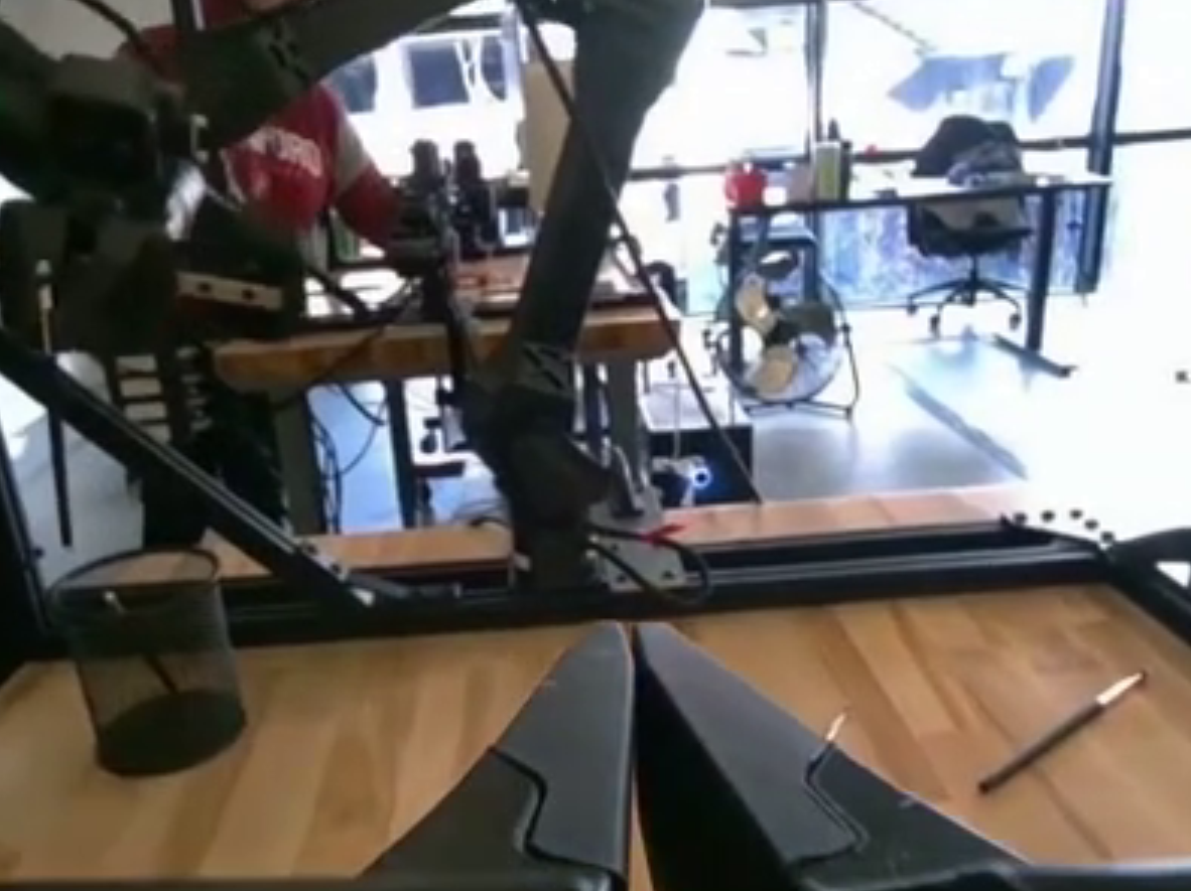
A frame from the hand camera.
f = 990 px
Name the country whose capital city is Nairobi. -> Nairobi is the capital of Kenya.
Figure out the length of the dark cup located at (158, 662). Report lengths in cm. Digits only. -> 12.3
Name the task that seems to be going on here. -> Putting pens into a mesh holder
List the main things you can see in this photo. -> Gripper jaws, mesh holder, pens, robot arm, tables, fan, office chair, person
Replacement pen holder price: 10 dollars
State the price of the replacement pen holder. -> The replacement pen holder costs 10 dollars.
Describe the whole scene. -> A dark two-jawed gripper points over a wooden tabletop with a black mesh holder on the left and pens on the right. Behind it stand a dark robot arm and another wooden table, where a person in a red top is partly visible. Further back, a floor fan and an office chair at a desk sit by large, bright windows.
